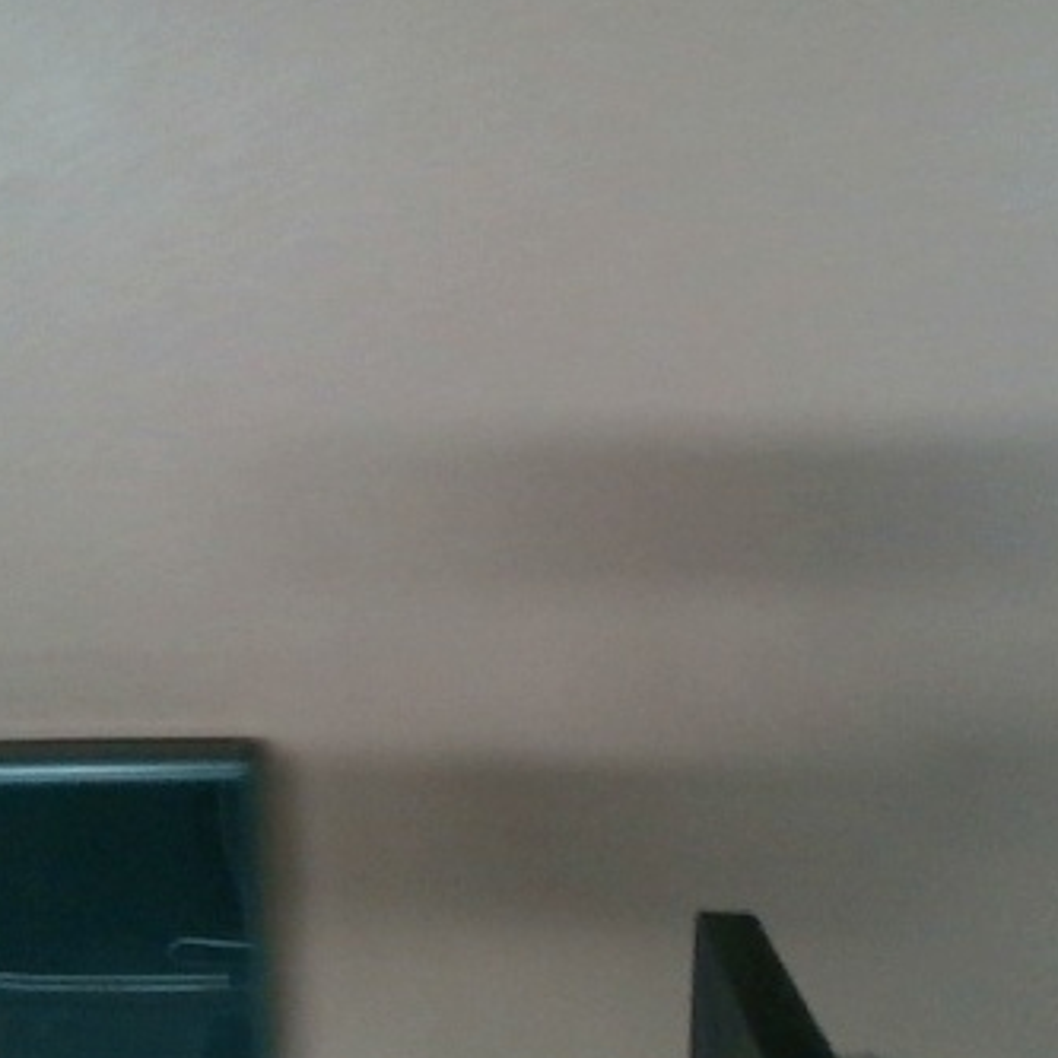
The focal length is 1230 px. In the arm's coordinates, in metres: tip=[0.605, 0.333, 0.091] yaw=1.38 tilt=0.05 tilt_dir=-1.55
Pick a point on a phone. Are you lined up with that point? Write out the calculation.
Phone: pixel (84, 935)
Where the gripper would land: (389, 720)
Offset right in the image ≈ -0.063 m
Offset up in the image ≈ -0.042 m
Image right, in the arm's axes = (cos(yaw), sin(yaw)) = (cos(1.38), sin(1.38)) = (0.190, 0.982)
Image up, in the arm's axes = (-sin(yaw), cos(yaw)) = (-0.982, 0.190)
Move = offset right × image right + offset up × image up = -0.063 × (0.190, 0.982) + (-0.042) × (-0.982, 0.190) = (0.029, -0.070) m
Target = tip + move = (0.605, 0.333) + (0.029, -0.070) = (0.634, 0.263) m
Length of the move = √(0.029² + (-0.070)²) = 0.076 m
Lined up (within 0.02 m)? 0.076 ≥ 0.02, so no
